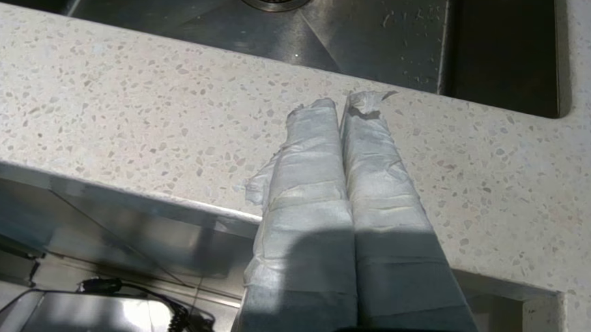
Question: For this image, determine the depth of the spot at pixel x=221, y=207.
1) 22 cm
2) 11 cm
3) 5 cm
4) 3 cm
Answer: 1

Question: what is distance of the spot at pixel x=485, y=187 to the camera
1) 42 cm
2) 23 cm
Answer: 2

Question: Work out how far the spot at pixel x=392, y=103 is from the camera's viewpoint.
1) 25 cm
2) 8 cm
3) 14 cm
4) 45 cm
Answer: 1

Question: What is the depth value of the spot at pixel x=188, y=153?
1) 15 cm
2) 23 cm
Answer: 2

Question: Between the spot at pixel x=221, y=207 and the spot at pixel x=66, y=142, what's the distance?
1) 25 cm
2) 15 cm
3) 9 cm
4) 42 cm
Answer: 3

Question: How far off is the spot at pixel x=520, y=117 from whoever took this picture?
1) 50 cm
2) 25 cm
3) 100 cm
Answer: 2

